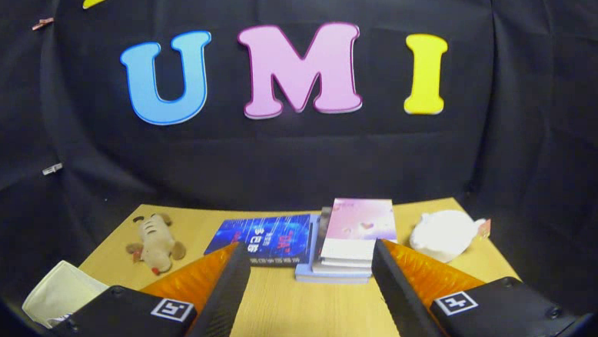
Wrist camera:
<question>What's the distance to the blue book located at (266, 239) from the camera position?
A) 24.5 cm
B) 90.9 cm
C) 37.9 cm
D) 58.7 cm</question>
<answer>D</answer>
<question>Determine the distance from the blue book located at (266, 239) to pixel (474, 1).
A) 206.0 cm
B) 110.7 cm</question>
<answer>B</answer>
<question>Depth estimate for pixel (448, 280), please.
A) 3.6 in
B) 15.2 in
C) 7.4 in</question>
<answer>A</answer>
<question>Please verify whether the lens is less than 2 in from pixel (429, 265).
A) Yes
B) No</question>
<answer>B</answer>
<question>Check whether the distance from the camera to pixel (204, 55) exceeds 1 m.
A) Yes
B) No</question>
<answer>B</answer>
